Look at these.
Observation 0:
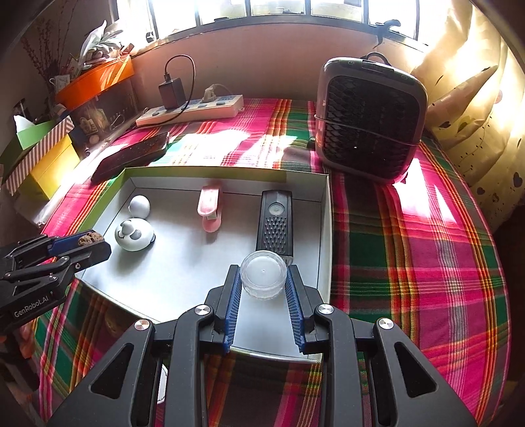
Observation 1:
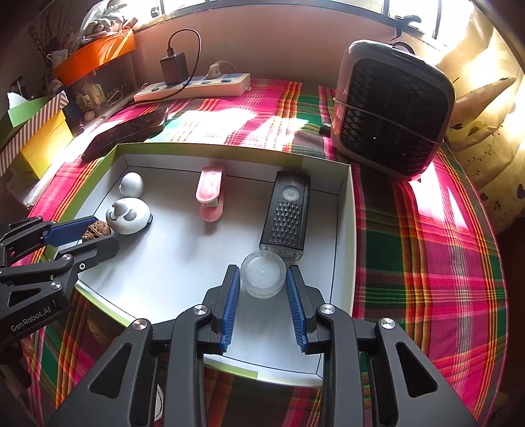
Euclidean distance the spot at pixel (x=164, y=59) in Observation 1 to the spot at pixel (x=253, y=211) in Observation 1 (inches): 14.8
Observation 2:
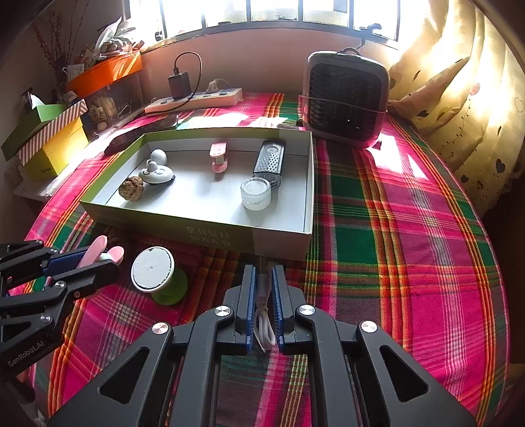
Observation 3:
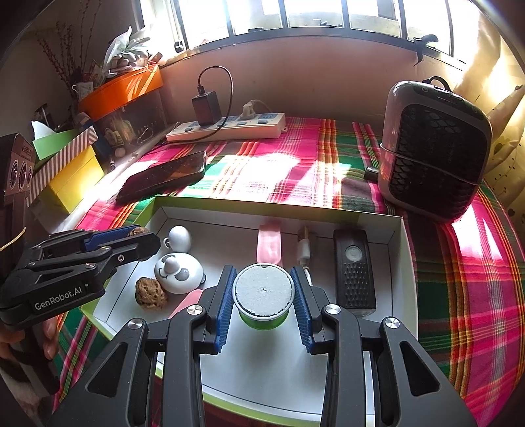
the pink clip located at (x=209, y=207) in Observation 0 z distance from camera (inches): 6.6
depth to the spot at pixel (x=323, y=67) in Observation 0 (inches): 6.2
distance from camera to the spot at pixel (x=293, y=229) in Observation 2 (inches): 6.6
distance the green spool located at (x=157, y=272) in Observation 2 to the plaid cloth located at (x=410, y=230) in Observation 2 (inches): 8.8
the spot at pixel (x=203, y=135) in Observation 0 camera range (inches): 12.1
